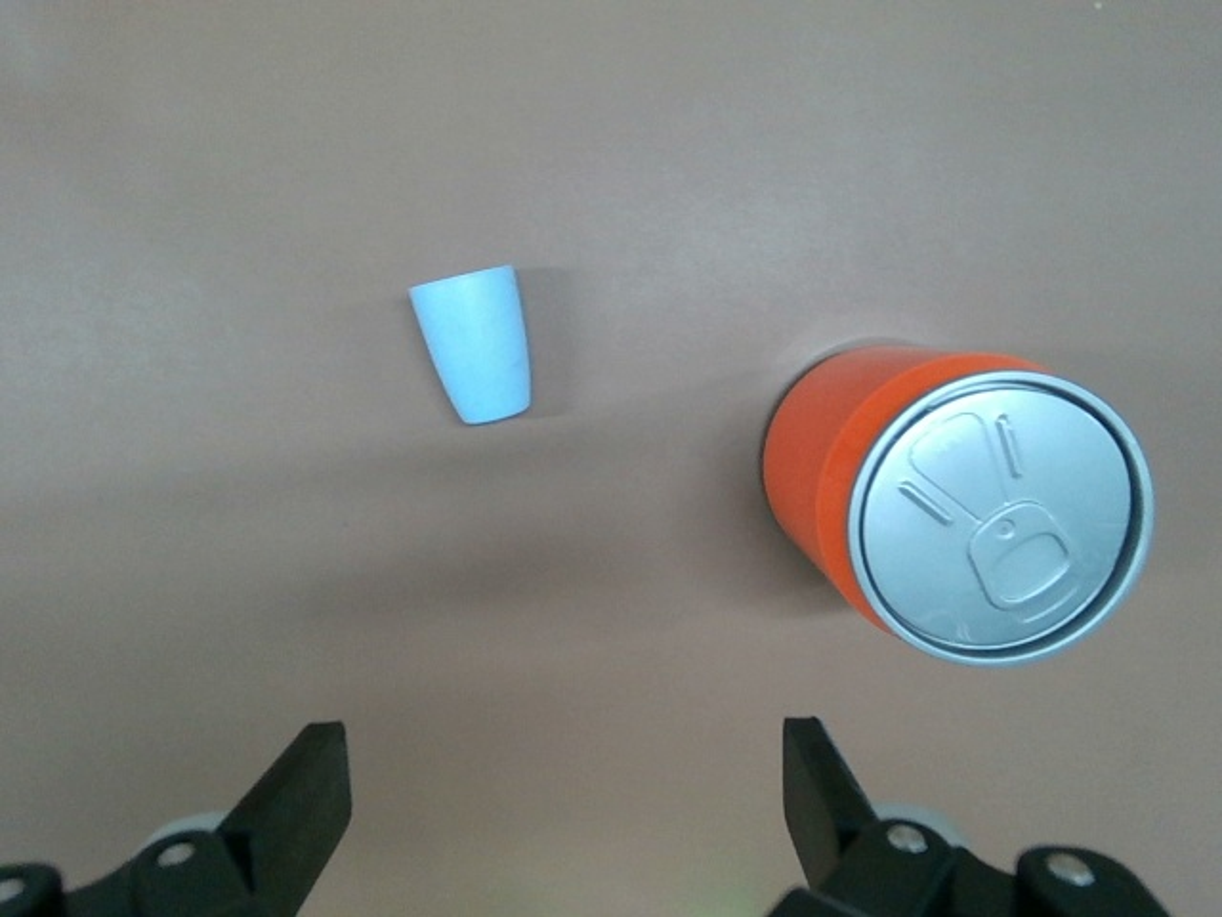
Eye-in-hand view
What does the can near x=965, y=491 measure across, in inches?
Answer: around 6.4 inches
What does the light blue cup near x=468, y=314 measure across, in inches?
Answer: around 2.8 inches
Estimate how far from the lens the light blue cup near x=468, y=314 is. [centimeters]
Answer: around 51.9 centimeters
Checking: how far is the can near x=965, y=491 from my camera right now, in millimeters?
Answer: around 395 millimeters
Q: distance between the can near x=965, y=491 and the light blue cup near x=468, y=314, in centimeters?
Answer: around 33.8 centimeters
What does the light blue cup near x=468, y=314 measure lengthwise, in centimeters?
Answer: around 10.7 centimeters
